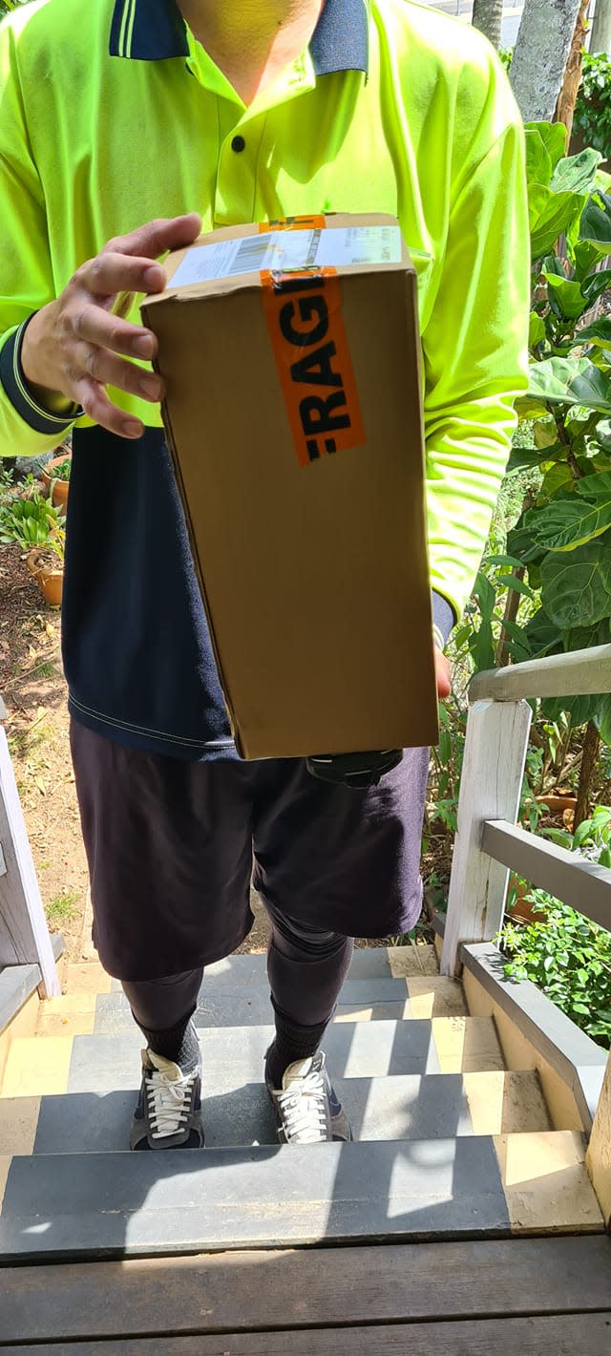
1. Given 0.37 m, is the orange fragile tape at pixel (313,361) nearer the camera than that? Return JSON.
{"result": false}
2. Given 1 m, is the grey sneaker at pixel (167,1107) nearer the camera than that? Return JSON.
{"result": false}
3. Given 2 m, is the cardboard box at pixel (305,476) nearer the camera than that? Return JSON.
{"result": true}
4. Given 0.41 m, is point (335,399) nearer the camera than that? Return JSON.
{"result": false}
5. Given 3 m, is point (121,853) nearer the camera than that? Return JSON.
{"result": true}
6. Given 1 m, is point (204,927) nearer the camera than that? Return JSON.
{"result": false}
